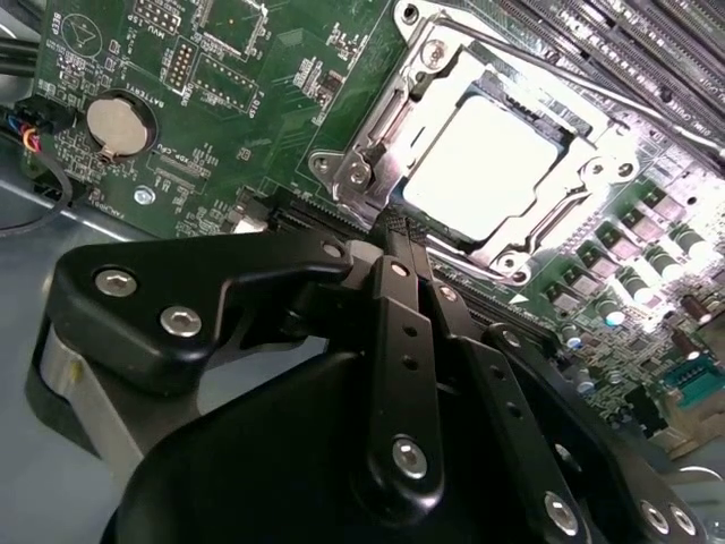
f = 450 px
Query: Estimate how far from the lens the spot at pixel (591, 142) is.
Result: ~15.3 cm.
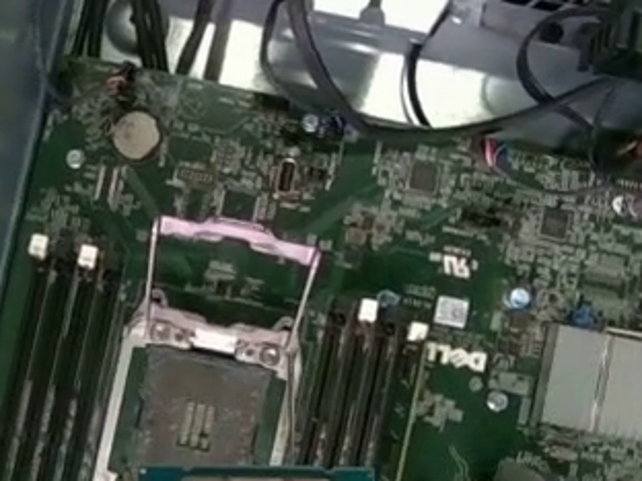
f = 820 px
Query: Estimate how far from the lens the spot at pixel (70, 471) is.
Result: ~32.4 cm.
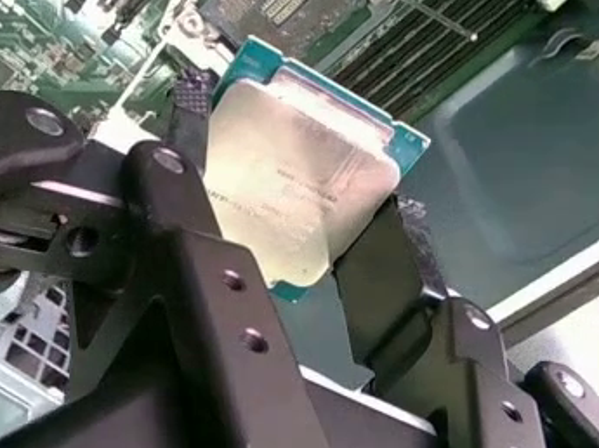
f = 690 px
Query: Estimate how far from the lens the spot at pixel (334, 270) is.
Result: ~16.4 cm.
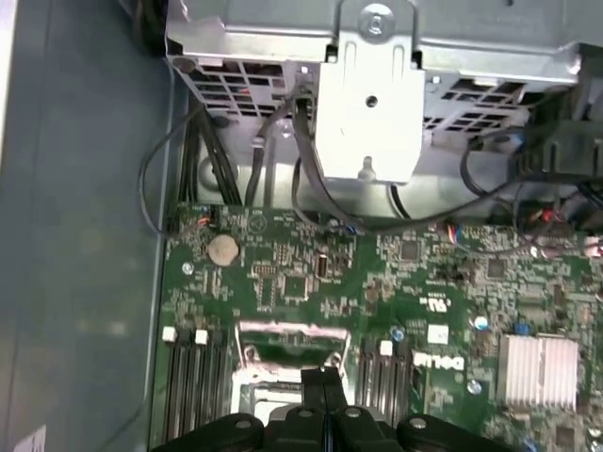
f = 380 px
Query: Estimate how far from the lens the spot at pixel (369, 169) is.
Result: ~16.9 cm.
